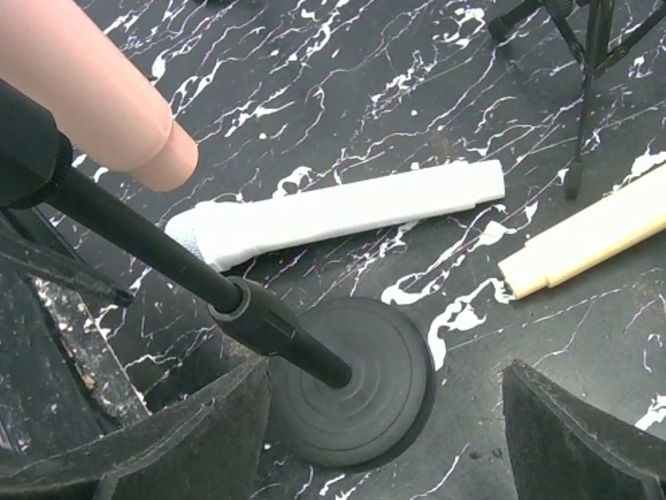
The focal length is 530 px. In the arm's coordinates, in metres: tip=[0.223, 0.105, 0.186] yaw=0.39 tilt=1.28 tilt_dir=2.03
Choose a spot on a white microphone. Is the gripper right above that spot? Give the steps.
White microphone: at (224, 233)
Spot straight below the gripper: (457, 452)
Gap right in the image ≈ -0.144 m
Gap up in the image ≈ 0.142 m
Image right, in the arm's axes = (cos(yaw), sin(yaw)) = (cos(0.39), sin(0.39)) = (0.925, 0.380)
Image up, in the arm's axes = (-sin(yaw), cos(yaw)) = (-0.380, 0.925)
Move = gap right × image right + gap up × image up = -0.144 × (0.925, 0.380) + 0.142 × (-0.380, 0.925) = (-0.187, 0.077) m
Goal = tip + move = (0.223, 0.105) + (-0.187, 0.077) = (0.036, 0.182) m
Distance to move = √((-0.187)² + 0.077²) = 0.202 m
Lined up (within 0.02 m)? 0.202 ≥ 0.02, so no
